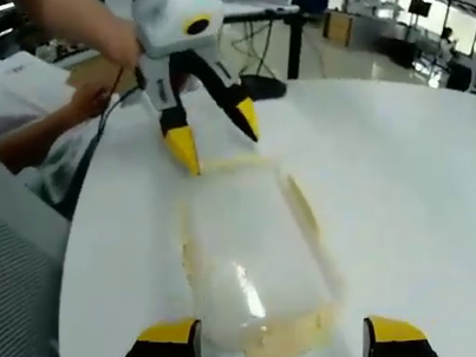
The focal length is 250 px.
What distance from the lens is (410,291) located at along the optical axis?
0.508 ft

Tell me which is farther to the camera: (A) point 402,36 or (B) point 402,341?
(A) point 402,36

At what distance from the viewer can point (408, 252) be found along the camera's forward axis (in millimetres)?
183

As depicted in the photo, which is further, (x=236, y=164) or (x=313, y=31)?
(x=313, y=31)

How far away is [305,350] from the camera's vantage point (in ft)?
0.449

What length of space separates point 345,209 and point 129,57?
0.276 m

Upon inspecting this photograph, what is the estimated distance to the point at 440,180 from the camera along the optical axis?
0.251 metres

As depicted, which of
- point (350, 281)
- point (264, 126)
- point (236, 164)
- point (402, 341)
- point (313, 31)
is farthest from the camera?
point (313, 31)

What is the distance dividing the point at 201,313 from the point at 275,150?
8.12 inches

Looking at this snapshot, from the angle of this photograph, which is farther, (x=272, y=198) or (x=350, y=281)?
(x=272, y=198)

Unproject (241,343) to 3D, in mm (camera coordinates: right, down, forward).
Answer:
(-2, 112, 146)

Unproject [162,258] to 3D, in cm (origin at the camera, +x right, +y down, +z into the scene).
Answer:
(-6.7, 6.6, 20.1)

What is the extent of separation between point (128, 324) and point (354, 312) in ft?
0.575

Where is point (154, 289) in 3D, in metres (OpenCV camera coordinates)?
(-0.071, 0.086, 0.180)

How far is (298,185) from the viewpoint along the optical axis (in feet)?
0.844

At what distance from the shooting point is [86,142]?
0.566 m

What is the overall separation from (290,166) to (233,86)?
4.41 inches

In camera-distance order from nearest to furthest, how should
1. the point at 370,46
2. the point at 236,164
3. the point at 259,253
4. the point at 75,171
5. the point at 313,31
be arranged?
the point at 259,253
the point at 236,164
the point at 75,171
the point at 370,46
the point at 313,31

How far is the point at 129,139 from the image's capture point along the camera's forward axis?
35.2cm

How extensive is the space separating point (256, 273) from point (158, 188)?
0.471 ft

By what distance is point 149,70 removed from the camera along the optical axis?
22.5 centimetres

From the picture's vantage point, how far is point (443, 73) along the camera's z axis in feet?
9.429

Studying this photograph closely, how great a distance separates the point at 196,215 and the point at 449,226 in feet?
0.884
